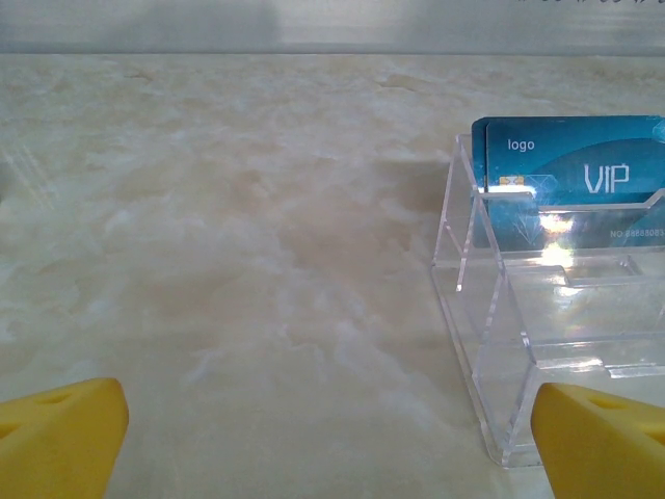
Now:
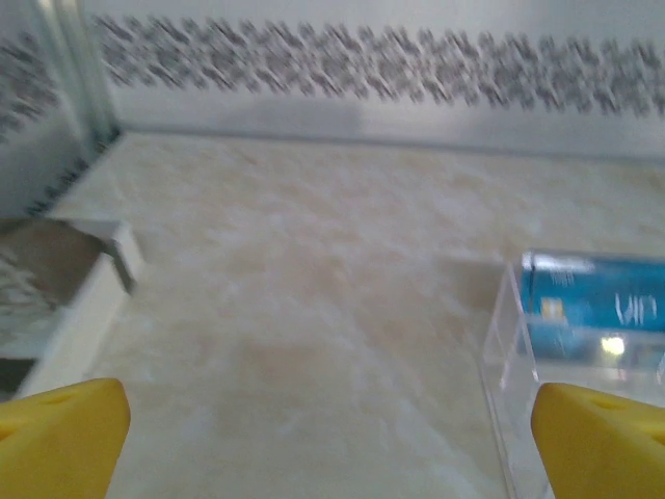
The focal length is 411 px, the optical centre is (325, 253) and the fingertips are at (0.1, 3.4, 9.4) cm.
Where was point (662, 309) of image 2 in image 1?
[634, 174]
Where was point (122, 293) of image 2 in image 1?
out of view
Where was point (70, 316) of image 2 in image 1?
out of view
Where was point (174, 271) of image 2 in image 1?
[44, 205]
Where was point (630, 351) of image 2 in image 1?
[602, 229]
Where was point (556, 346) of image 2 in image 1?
[520, 232]
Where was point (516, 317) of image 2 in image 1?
[471, 201]
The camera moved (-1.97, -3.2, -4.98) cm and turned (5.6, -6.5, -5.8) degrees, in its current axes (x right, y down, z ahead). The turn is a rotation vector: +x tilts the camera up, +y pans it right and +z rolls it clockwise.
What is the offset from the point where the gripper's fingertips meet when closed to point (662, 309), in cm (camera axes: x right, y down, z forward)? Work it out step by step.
In image 1: (634, 174)
Lens distortion: small
With the camera's turn undone = (634, 174) rotated by (-5.6, 6.5, 5.8) degrees = (715, 246)
Parallax in y = 246 - 309 = -63 px
Pixels from centre = 246 - 253 = -7 px
Depth = (focal length × move down - pixels from centre × move ahead) / parallax = (411 × (-3.2) - (-7) × (-4.98)) / (-63) = (-1315.2 - 34.86) / (-63) = -1350.06 / (-63) = 21.4 cm
Right of the camera ≈ 17.8 cm
Down from the camera ≈ 3.0 cm
From the fingertips = (right, down, depth) - fingertips = (17.8, 3.0, 21.4) - (0.1, 3.4, 9.4) = (17.7, -0.4, 12.0) cm
If I closed now, would that point be between the fingertips? no
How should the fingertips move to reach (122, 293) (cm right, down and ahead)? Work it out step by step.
In image 1: out of view, so can't triangulate
Depth by eye ≈ 27.0 cm
Right of the camera ≈ -13.5 cm
Down from the camera ≈ 2.7 cm
From the fingertips = (right, down, depth) - fingertips = (-13.5, 2.7, 27.0) - (0.1, 3.4, 9.4) = (-13.6, -0.7, 17.6) cm
If I closed now, would that point be between the fingertips? no
